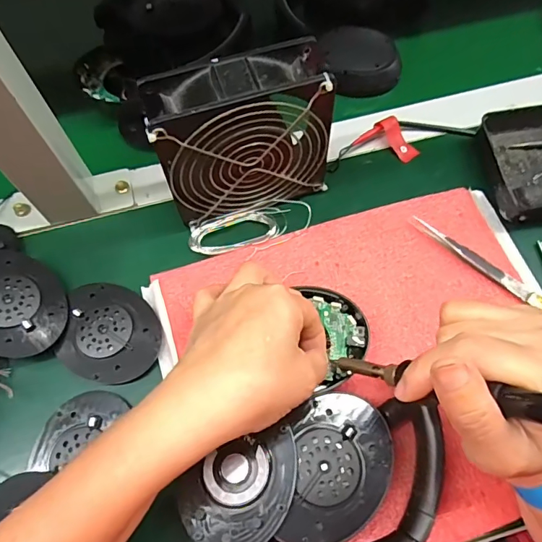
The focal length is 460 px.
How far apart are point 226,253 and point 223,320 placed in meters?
0.12

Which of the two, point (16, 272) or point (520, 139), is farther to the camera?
point (520, 139)

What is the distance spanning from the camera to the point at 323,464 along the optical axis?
0.27 metres

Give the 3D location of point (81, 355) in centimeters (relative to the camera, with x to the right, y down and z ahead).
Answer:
(-13.6, 6.1, 32.9)

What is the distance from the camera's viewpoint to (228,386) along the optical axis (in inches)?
8.36

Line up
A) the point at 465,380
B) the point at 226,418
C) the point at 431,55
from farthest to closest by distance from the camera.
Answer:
the point at 431,55 > the point at 226,418 > the point at 465,380

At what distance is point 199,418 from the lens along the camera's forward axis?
209 millimetres

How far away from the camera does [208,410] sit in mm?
210

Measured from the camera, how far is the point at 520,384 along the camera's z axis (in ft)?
0.64

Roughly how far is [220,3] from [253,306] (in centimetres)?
36.2

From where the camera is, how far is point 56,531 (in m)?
0.19

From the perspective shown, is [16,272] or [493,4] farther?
[493,4]

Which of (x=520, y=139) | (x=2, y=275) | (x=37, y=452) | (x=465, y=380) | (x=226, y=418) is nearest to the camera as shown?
(x=465, y=380)

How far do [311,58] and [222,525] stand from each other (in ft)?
0.96

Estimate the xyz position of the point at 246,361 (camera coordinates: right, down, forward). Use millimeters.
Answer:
(-12, 44, 222)

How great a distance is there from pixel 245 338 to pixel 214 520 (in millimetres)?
111

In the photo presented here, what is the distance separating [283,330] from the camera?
24.0 centimetres

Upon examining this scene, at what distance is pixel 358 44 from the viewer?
431mm

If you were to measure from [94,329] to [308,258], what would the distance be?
16.8cm

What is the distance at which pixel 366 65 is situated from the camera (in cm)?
42.4

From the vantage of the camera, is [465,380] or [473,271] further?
[473,271]

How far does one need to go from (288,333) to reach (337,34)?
0.32 meters

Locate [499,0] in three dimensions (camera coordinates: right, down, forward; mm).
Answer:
(250, -295, 501)
